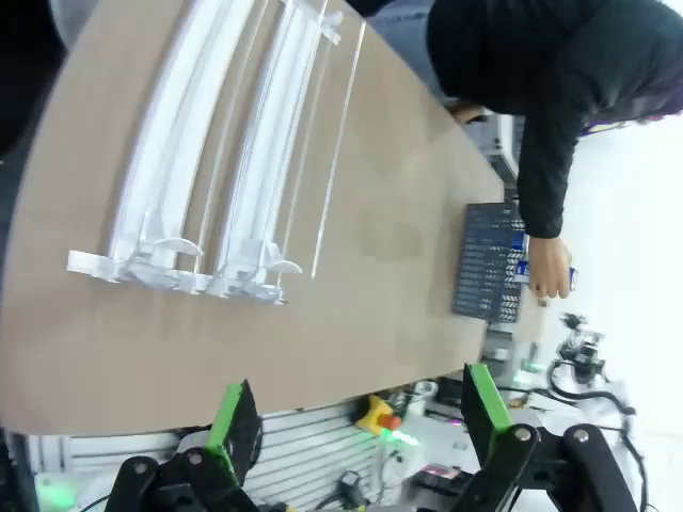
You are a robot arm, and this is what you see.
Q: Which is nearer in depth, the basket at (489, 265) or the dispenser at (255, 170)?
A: the dispenser
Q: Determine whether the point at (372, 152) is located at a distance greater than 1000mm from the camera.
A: no
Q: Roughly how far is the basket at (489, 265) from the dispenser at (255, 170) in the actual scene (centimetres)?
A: About 64.6cm, straight-line.
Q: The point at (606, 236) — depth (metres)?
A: 3.296m or so.
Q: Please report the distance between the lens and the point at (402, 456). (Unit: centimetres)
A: Estimated at 98.0cm.
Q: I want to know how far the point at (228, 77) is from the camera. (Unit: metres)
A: The depth is 0.358m.
